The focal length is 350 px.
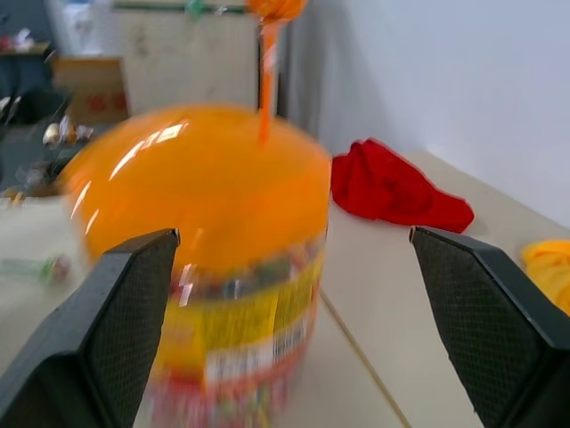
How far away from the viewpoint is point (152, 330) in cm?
8.1

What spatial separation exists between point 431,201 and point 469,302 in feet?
1.559

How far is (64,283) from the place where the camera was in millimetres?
380

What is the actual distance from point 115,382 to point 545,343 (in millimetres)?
73

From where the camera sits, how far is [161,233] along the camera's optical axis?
3.83 inches

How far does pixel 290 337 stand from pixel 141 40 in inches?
35.91

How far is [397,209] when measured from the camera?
508 mm

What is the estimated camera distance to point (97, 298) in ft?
0.204

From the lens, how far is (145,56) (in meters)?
0.893

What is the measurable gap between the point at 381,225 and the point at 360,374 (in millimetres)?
257

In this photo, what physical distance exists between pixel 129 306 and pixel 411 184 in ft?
1.639

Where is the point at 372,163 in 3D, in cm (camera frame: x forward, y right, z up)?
(51.4, 13.5, 7.3)

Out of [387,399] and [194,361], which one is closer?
[194,361]

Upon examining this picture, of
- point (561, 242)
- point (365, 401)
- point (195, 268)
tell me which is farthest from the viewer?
point (561, 242)

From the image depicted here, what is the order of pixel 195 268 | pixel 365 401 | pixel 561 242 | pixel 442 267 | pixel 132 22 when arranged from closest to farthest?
pixel 442 267 → pixel 195 268 → pixel 365 401 → pixel 561 242 → pixel 132 22

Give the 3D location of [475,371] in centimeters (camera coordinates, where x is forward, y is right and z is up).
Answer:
(7.2, 4.0, -3.3)

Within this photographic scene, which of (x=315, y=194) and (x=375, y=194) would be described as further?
(x=375, y=194)

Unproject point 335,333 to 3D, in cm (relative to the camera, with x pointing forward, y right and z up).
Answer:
(33.6, 5.2, -11.6)

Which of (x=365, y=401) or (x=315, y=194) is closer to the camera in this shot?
(x=315, y=194)

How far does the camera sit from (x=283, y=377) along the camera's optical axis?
0.724 feet

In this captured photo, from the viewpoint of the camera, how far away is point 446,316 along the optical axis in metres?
0.083

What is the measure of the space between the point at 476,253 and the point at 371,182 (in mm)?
448

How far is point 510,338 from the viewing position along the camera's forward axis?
0.204ft
